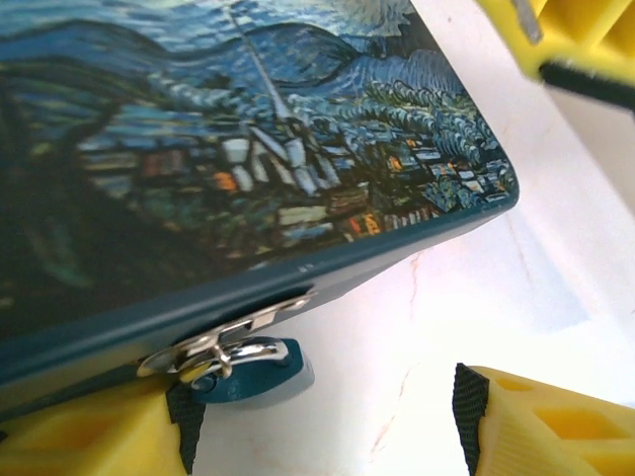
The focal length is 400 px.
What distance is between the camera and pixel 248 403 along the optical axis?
0.377ft

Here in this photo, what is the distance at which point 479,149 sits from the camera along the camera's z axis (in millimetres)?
95

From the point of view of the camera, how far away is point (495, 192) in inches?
3.58

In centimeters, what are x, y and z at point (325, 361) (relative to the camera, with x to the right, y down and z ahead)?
(0.3, 4.2, 13.6)

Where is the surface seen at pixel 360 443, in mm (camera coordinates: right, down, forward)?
(14, 67, 129)

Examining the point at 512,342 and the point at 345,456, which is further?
the point at 512,342

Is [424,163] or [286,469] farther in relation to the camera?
[286,469]

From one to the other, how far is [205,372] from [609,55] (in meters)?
0.100

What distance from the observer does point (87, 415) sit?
7.2 cm

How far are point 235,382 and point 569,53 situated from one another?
101 millimetres

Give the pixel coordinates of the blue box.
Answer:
(249,148)

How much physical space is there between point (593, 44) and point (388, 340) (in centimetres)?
11.4

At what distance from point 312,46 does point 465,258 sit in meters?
0.165

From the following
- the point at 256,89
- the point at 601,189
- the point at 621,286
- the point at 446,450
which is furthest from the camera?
the point at 601,189

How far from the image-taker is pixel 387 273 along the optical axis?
17.2 centimetres

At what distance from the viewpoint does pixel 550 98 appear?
1.624ft

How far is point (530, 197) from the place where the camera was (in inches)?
11.91

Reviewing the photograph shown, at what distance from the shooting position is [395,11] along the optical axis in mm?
103

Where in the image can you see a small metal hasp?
(224,330)

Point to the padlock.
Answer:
(247, 367)
